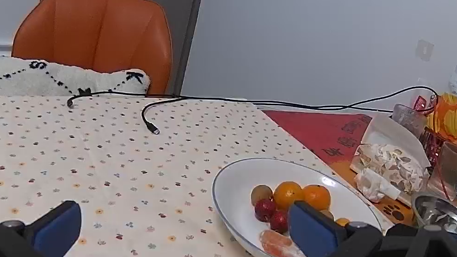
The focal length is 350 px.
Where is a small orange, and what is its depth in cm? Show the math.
Location: (283, 193)
Edge pixels: (275, 203), (299, 185)
Size in the image = sqrt((299 - 275)**2 + (203 - 185)**2) = 30 px
Actual size ~ 3.5 cm
Depth = focal length * actual size / size in the image = 350 * 3.5 / 30 = 40.8 cm
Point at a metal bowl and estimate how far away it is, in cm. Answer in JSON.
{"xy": [432, 209], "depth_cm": 41.5}
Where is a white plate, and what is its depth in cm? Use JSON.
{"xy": [234, 182], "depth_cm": 40.2}
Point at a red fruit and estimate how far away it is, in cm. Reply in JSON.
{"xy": [265, 207], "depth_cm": 37.0}
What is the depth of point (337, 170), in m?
0.558
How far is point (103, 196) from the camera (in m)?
0.367
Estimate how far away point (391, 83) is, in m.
0.911
